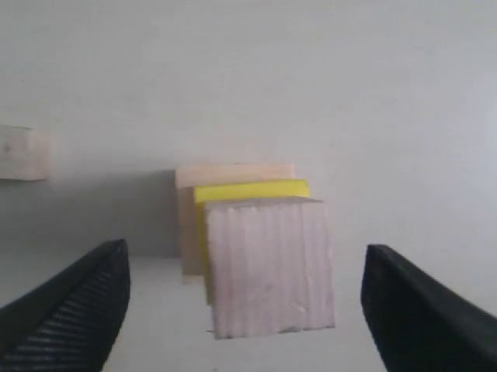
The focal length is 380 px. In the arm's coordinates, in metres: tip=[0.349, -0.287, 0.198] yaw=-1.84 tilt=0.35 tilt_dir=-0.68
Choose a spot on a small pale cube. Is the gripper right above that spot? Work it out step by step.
Small pale cube: at (269, 244)
Going straight down, the gripper lands at: (240, 248)
Gap right in the image: about 0.011 m
Gap up in the image: about 0.001 m
Image right, in the arm's axes = (cos(yaw), sin(yaw)) = (cos(-1.84), sin(-1.84)) = (-0.266, -0.964)
Image up, in the arm's axes = (-sin(yaw), cos(yaw)) = (0.964, -0.266)
Move = gap right * image right + gap up * image up = 0.011 * (-0.266, -0.964) + 0.001 * (0.964, -0.266) = (-0.002, -0.011) m
New position = tip + move = (0.349, -0.287) + (-0.002, -0.011) = (0.347, -0.298) m
Length of the move = sqrt((-0.002)^2 + (-0.011)^2) = 0.011 m
Lined up (within 0.02 m)? 0.011 < 0.02, so yes
